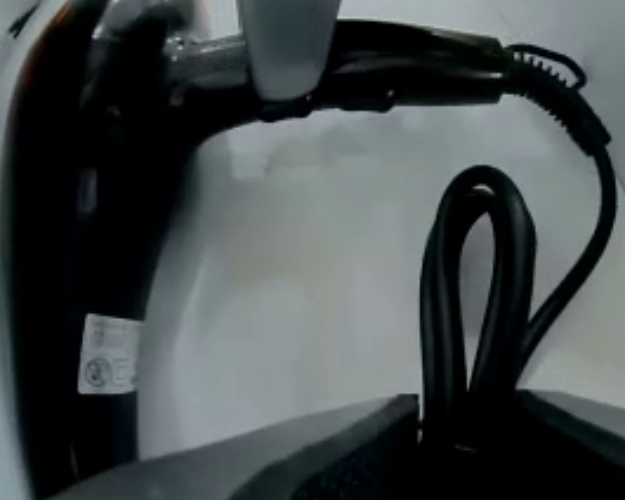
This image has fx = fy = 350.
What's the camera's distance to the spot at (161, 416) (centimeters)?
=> about 15.2 centimeters
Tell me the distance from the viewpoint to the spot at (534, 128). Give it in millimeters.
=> about 137 millimeters
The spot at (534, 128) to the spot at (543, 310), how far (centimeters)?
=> about 8.7 centimeters
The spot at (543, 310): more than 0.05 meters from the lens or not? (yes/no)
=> yes
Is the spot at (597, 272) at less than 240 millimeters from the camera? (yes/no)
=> yes
